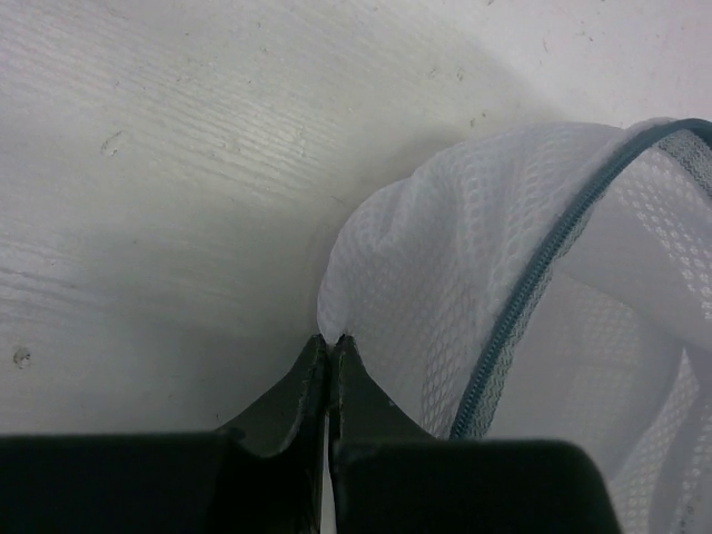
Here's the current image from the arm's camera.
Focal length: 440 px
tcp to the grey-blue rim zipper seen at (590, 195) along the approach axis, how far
1.4 cm
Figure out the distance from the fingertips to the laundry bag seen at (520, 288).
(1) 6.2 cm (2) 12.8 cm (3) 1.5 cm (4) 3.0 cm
(1) 6.2 cm
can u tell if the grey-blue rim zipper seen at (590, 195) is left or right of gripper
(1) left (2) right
(2) right
